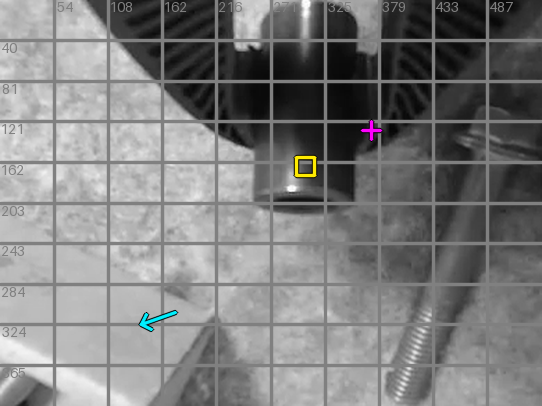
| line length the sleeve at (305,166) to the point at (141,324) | 5 centimetres. |
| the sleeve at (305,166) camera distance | 11 centimetres. |
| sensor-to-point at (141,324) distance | 14 centimetres. |
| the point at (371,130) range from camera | 11 centimetres. |
